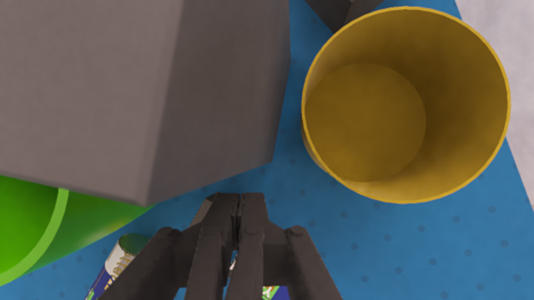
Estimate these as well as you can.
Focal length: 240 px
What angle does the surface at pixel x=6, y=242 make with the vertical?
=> around 2°
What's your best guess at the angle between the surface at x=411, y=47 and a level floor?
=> around 89°
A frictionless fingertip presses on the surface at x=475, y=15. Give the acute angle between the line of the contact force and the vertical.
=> around 90°
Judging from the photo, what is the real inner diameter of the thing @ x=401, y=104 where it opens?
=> around 3 in
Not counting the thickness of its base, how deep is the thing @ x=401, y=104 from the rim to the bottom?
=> around 2 in
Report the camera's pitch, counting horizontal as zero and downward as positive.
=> around 84°
